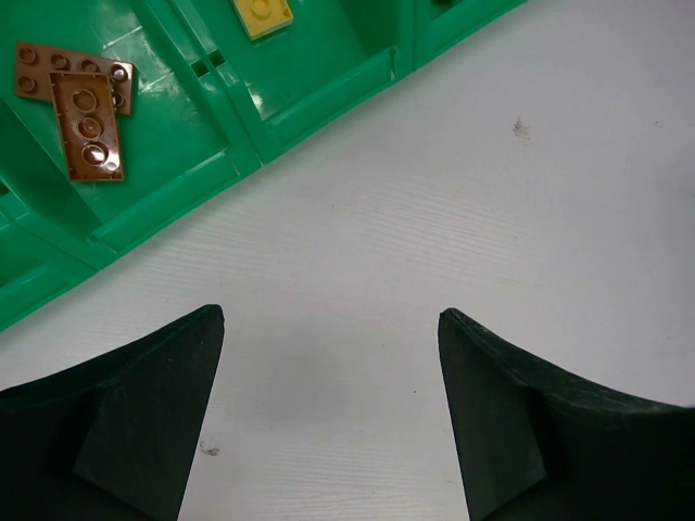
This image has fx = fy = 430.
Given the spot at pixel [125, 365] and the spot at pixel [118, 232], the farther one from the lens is the spot at pixel [118, 232].
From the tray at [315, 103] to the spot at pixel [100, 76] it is 12.9 centimeters.
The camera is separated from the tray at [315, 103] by 26.0 centimeters.
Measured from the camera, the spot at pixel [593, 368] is 40.6 centimeters away.
